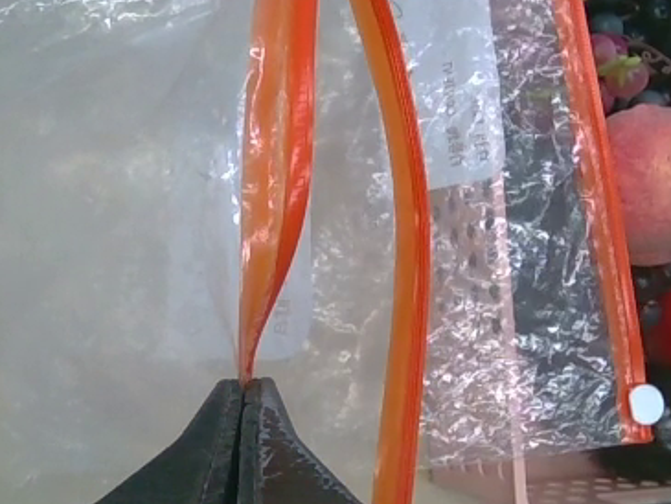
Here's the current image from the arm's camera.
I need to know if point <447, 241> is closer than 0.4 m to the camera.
yes
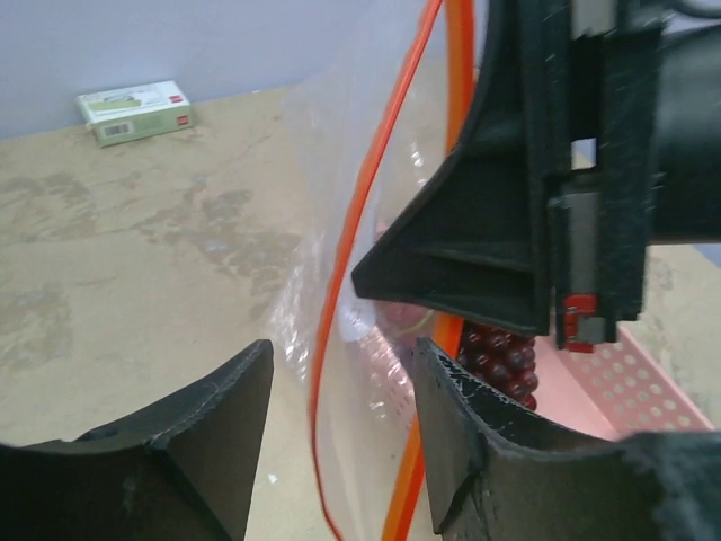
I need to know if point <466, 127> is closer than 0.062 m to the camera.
no
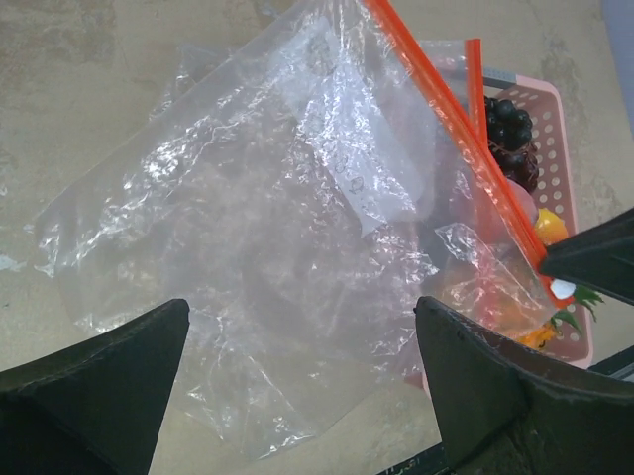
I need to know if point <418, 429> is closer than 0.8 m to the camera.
yes
